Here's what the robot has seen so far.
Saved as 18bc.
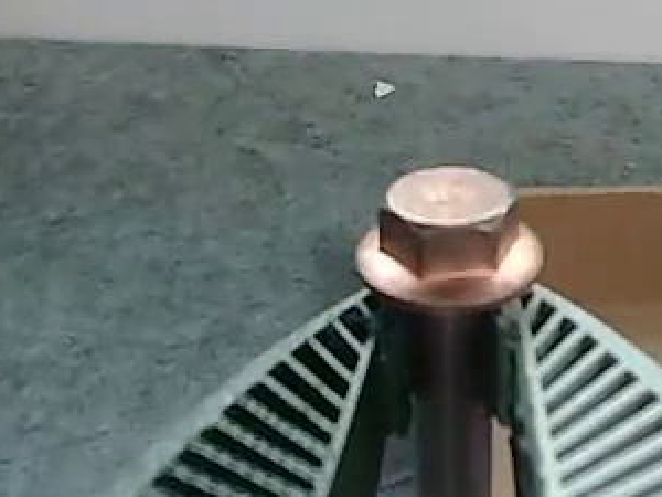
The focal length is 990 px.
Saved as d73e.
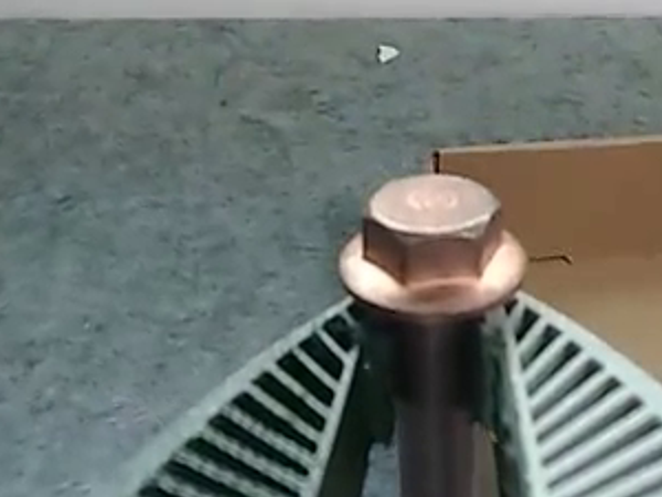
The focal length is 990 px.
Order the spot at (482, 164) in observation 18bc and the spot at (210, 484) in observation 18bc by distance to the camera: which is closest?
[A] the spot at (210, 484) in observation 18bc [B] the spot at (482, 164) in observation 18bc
A
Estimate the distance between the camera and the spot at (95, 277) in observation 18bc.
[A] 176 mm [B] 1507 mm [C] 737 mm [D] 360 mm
D
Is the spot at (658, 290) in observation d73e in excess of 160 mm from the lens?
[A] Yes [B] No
A
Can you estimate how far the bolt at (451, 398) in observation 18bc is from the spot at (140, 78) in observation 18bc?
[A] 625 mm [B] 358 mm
B
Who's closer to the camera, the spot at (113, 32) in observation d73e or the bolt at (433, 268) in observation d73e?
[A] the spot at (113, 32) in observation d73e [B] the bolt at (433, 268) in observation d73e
B
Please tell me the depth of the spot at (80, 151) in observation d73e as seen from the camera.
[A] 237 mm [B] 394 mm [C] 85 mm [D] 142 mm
B
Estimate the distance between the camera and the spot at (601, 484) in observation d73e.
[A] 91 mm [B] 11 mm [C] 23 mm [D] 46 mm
A
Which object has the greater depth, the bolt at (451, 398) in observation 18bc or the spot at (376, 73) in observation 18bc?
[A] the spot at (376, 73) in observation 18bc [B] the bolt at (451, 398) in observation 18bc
A
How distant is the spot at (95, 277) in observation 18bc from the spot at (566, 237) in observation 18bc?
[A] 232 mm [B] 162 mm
B
